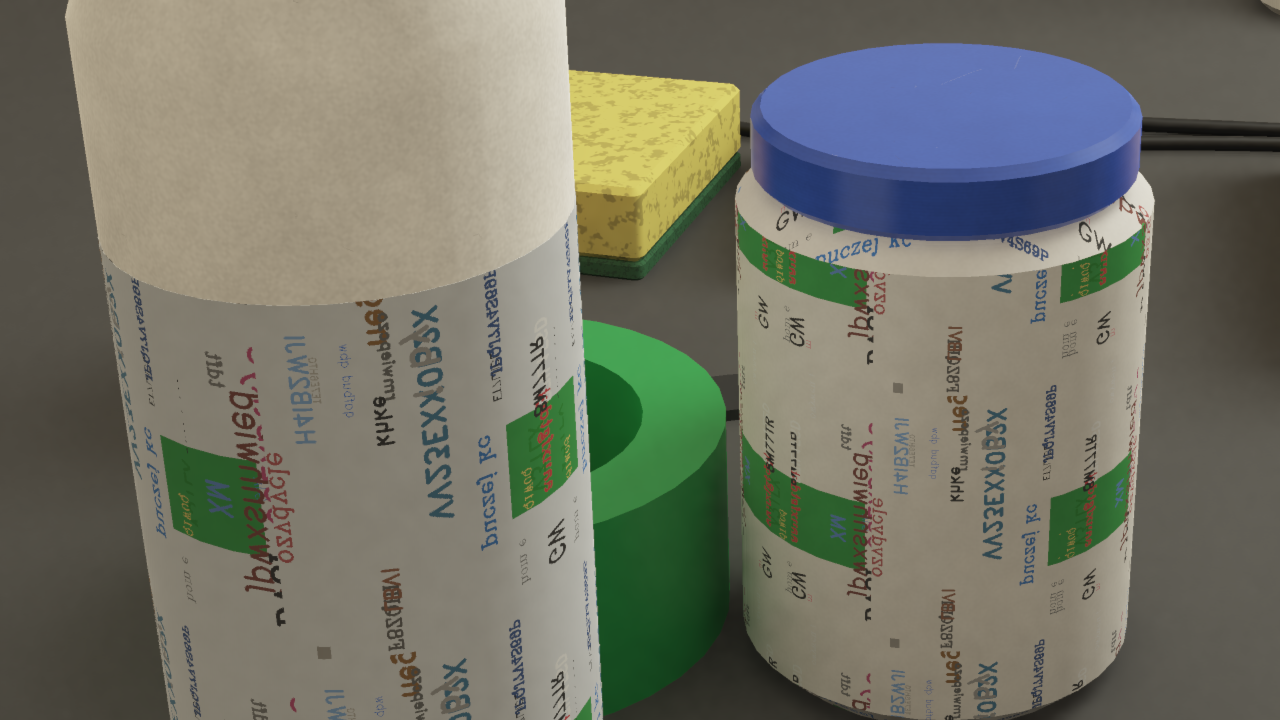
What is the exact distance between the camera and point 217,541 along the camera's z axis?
0.361m

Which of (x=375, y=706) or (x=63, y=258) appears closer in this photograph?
(x=375, y=706)

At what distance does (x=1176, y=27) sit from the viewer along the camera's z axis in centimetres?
91.2

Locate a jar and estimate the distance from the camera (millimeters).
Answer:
[941, 377], 450 millimeters

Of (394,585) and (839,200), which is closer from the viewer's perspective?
(394,585)

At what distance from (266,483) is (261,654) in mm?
32

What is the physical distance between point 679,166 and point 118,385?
18.9 cm

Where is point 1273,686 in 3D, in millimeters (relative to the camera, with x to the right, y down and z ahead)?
(138, 71, 502)

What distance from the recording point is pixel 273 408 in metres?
0.345

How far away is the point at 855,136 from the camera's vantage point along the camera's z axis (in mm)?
454

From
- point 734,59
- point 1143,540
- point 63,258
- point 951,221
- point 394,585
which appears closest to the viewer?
point 394,585

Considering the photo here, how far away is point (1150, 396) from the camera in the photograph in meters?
0.628

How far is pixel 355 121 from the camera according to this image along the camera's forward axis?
1.069 feet

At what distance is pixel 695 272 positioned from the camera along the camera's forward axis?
71.4 cm

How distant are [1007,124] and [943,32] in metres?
0.470

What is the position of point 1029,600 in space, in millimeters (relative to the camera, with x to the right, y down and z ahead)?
(80, 49, 475)

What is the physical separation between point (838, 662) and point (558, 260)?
0.160 m

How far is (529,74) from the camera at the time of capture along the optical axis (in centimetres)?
34.2
